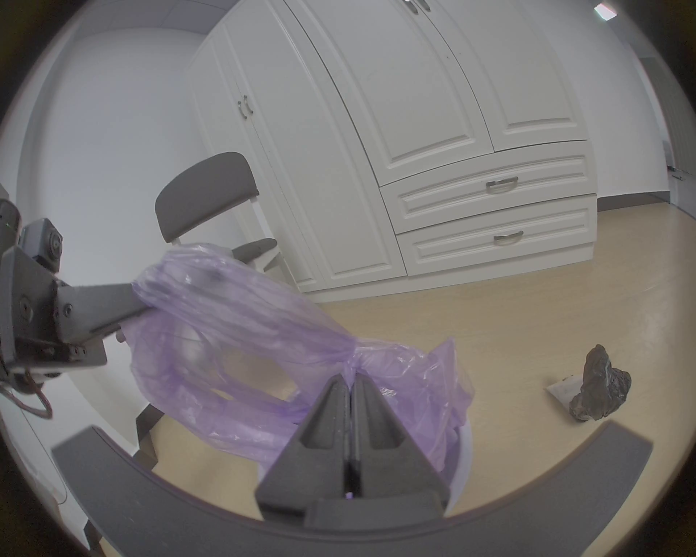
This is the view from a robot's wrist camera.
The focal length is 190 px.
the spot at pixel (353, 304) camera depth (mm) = 897
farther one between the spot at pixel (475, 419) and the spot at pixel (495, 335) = spot at pixel (495, 335)
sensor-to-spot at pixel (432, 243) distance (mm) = 645
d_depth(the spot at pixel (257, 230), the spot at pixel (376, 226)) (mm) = 235
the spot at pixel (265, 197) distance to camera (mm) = 806
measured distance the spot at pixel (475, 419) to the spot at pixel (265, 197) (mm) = 1066
